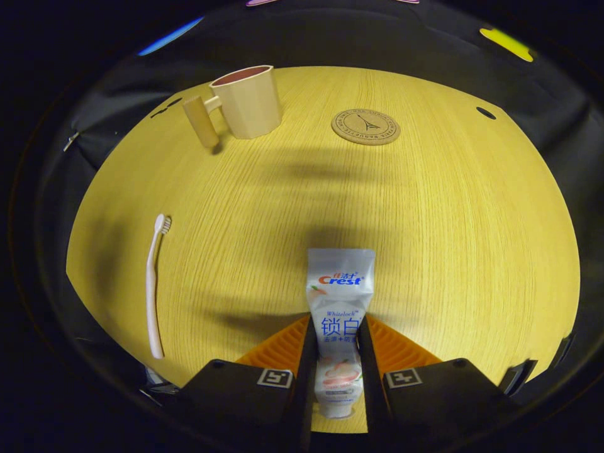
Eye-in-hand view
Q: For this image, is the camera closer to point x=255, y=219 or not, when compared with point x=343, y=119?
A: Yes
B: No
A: A
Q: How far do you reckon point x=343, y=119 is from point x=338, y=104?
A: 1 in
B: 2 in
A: B
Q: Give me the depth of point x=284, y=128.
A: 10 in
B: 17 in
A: A
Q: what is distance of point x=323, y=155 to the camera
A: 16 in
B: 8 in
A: B
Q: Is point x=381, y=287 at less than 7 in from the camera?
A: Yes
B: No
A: A
